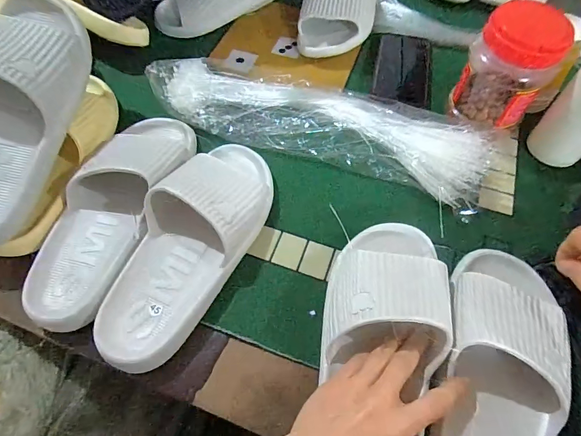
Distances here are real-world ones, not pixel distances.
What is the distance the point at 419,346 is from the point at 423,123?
271mm

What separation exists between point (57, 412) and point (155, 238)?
0.226m

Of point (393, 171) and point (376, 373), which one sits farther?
point (393, 171)

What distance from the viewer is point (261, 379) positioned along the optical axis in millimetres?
350

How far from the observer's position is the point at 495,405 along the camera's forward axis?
32.0cm

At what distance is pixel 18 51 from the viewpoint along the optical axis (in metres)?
0.376

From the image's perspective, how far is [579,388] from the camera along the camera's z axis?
33.8cm

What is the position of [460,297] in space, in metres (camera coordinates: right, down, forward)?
(0.154, 0.072, 0.336)

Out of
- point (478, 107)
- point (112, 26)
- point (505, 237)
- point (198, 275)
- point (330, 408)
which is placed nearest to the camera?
point (330, 408)

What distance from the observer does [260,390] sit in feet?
1.133

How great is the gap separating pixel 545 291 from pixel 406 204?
0.159m

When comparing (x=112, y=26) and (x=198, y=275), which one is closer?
(x=198, y=275)

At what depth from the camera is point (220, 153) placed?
0.444 m

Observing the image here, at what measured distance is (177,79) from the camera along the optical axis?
0.465m

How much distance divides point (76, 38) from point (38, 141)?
0.436 ft

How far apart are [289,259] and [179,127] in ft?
0.730

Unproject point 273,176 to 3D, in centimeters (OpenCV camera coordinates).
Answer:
(-2.1, -5.0, 45.1)

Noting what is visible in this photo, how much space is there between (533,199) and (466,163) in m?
0.098

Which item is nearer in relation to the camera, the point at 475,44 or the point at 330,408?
the point at 330,408

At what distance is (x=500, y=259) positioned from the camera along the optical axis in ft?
1.248

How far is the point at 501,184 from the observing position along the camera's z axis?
0.455 metres

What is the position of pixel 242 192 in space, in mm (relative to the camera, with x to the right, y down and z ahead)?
(-51, -27, 394)

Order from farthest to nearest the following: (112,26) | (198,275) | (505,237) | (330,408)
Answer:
(112,26) > (505,237) > (198,275) > (330,408)
